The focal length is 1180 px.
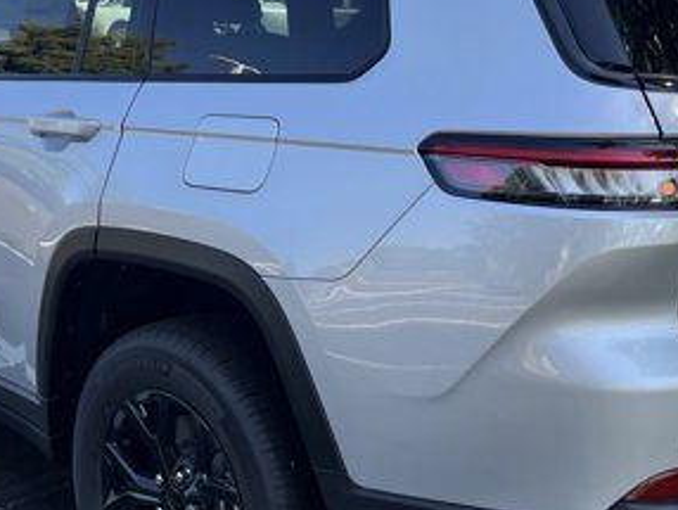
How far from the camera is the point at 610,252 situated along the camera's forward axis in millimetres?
2055

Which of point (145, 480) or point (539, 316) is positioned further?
point (145, 480)

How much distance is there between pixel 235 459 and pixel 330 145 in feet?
2.39

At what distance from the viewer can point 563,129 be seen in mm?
2098

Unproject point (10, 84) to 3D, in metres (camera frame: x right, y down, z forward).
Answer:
(-0.91, -0.47, 3.23)

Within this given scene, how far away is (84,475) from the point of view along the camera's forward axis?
3041mm

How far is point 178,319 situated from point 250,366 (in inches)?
10.7

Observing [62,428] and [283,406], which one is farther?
[62,428]

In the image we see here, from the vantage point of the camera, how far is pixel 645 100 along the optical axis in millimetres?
2093

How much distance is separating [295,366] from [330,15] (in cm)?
76

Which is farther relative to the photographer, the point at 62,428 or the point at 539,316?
the point at 62,428

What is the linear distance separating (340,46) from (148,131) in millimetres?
551

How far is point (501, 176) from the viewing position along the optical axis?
7.05ft

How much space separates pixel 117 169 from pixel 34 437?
2.95ft

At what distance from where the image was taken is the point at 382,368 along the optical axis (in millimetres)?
2294

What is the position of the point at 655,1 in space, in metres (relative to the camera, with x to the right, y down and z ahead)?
(0.60, -0.48, 2.24)

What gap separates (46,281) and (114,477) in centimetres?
54

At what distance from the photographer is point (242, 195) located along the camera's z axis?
8.20 ft

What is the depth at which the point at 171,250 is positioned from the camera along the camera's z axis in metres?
2.64

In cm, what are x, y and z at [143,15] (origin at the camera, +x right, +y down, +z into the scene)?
(-49, -60, 294)

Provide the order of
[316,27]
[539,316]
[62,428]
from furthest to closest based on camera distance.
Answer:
[62,428], [316,27], [539,316]

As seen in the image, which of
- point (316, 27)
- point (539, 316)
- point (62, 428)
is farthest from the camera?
point (62, 428)

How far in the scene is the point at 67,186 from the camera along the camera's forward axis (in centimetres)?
294
